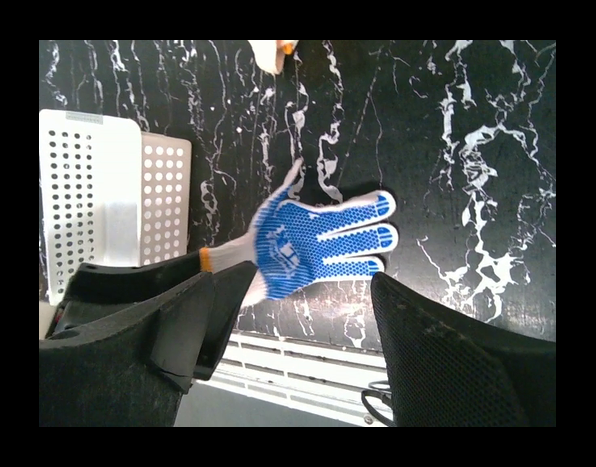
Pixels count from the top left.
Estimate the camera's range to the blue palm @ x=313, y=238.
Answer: Around 13.7 inches.
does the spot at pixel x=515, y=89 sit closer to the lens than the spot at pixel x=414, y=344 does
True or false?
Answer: False.
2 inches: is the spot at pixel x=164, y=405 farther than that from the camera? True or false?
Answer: True.
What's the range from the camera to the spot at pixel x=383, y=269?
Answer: Around 12.4 inches.
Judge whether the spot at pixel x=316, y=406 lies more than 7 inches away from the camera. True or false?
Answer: True.
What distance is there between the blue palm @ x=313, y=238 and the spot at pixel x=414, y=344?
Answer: Around 9.9 inches.
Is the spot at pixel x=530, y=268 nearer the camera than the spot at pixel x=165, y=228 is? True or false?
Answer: True.
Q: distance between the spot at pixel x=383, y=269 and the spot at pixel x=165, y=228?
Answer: Around 10.6 inches.
